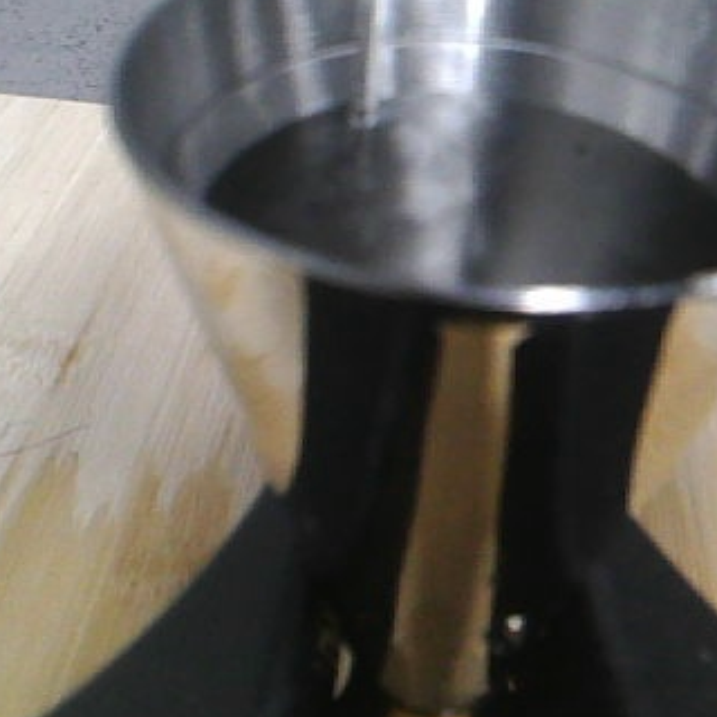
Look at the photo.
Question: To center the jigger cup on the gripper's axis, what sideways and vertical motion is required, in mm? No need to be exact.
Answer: 1 to the right, 43 up

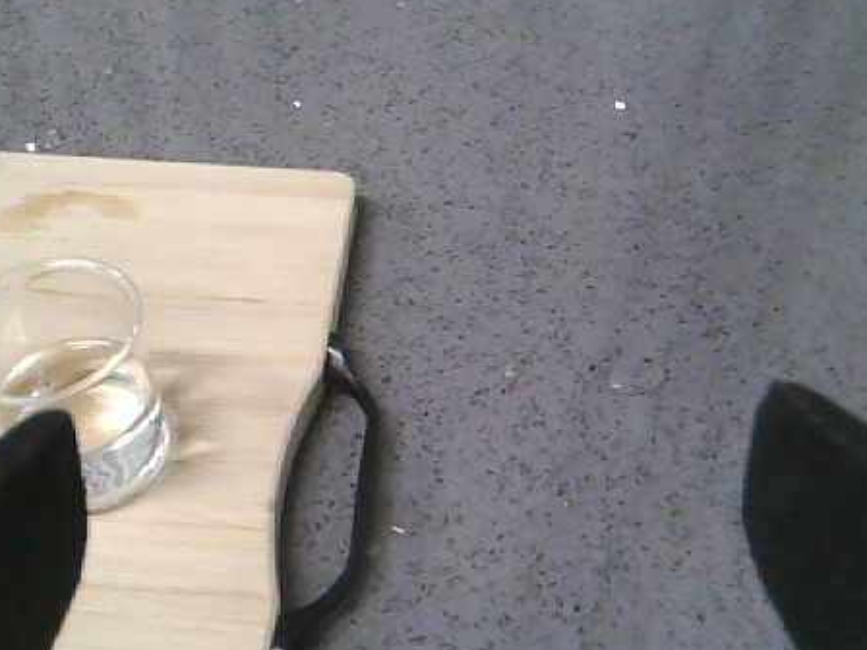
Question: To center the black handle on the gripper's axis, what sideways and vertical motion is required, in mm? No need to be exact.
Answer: 32 to the left, 125 down

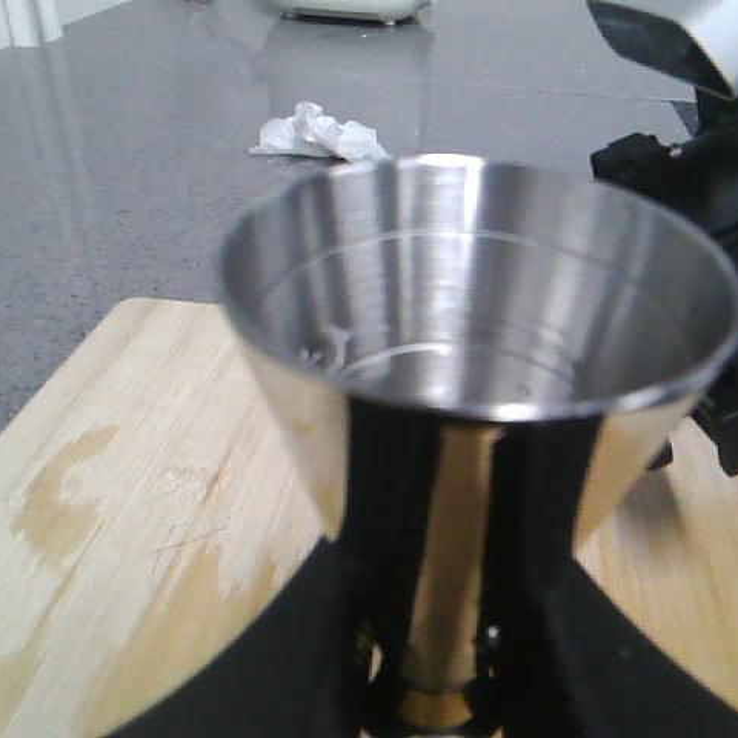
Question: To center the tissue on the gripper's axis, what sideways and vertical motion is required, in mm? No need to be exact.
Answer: 83 to the left, 22 up

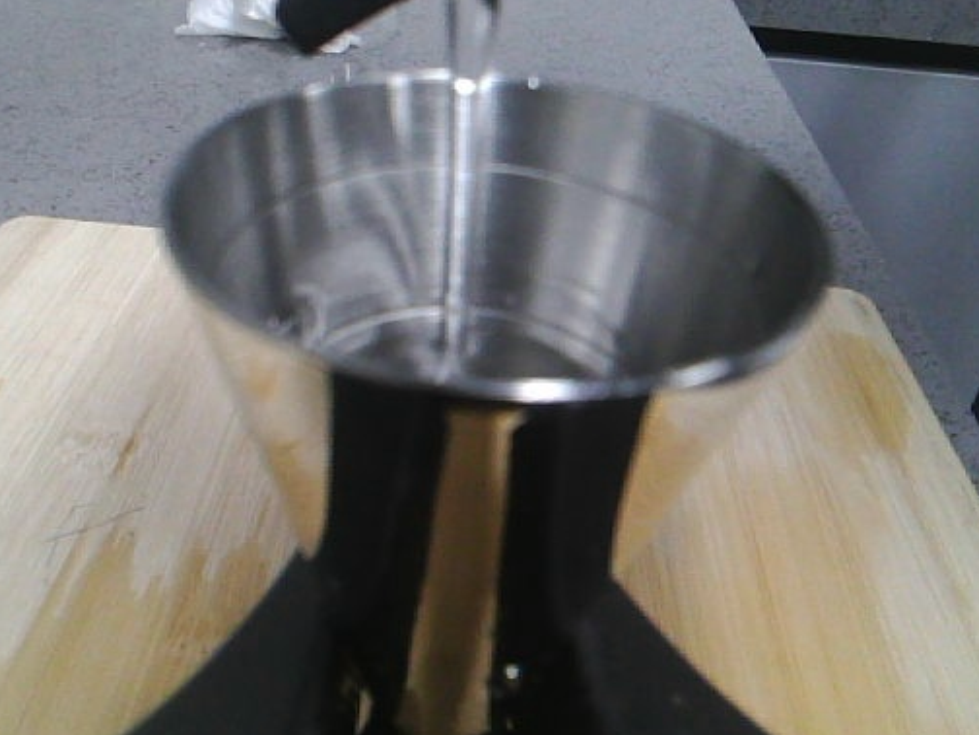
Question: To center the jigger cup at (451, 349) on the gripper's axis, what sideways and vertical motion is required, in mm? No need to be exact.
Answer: 1 to the right, 34 up

